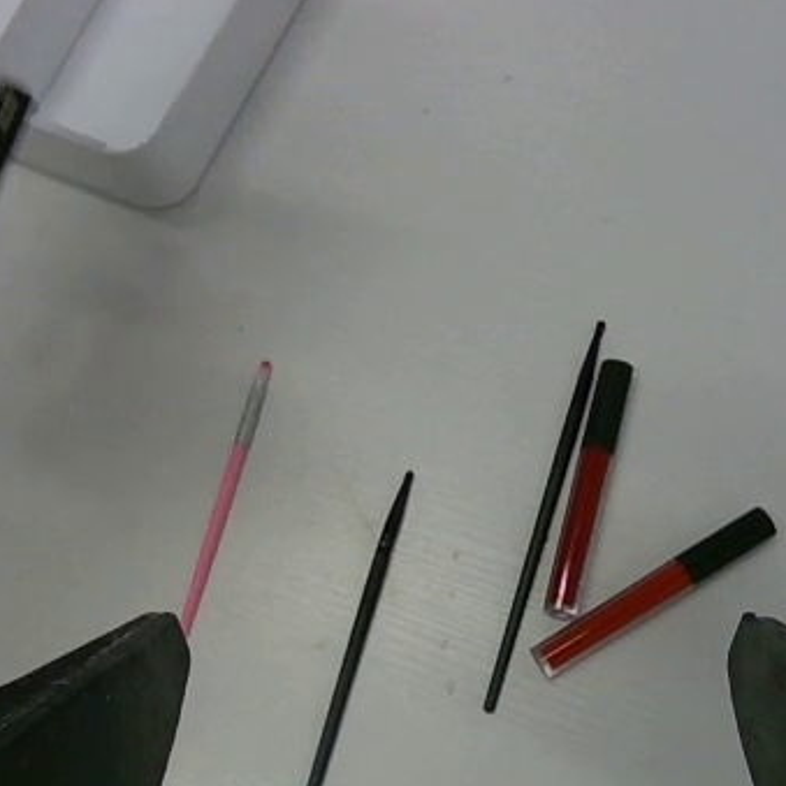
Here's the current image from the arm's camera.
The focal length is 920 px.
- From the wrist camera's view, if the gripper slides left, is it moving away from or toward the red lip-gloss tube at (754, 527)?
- away from
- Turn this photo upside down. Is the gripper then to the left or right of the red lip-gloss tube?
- right
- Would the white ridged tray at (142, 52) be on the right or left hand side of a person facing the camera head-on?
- right
